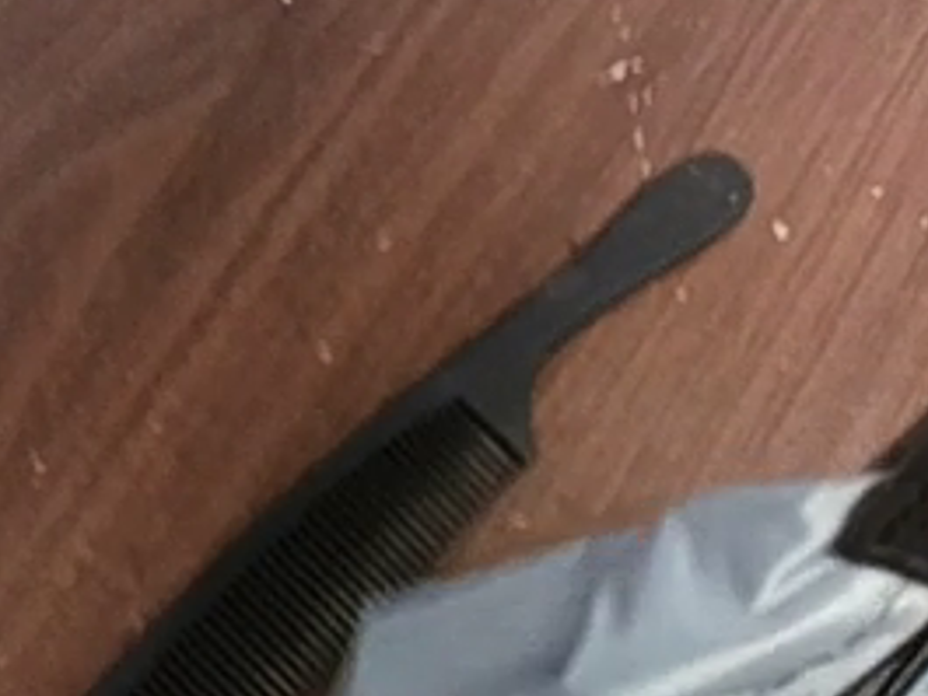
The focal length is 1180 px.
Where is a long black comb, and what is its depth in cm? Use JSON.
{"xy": [253, 634], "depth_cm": 19.6}
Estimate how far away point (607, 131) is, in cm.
24.4
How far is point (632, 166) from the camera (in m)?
0.241
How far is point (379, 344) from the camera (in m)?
0.219
